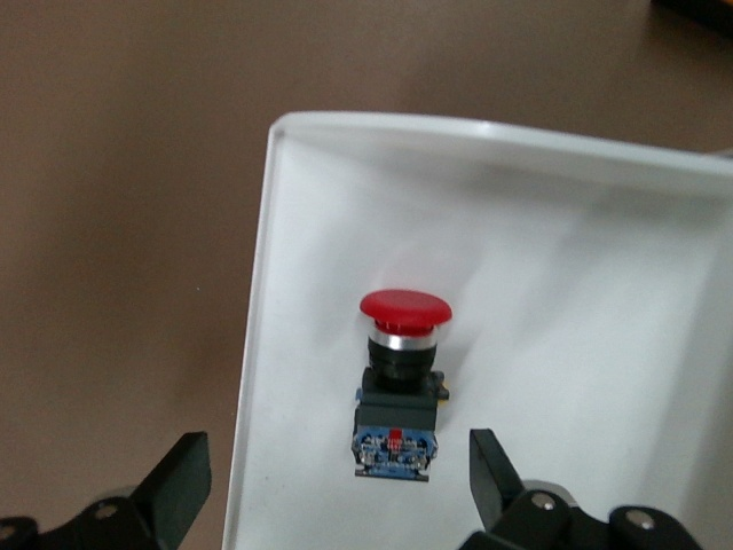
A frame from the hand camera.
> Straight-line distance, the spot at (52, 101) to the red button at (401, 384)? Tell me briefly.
Roughly 34.4 centimeters.
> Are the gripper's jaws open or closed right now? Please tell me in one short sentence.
The gripper is open.
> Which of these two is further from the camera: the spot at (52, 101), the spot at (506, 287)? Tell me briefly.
Looks like the spot at (52, 101).
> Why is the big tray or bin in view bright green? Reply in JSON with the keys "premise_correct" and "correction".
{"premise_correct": false, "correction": "The tray or bin is white, not bright green."}
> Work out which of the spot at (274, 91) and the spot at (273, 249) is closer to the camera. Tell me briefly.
The spot at (273, 249), I think.
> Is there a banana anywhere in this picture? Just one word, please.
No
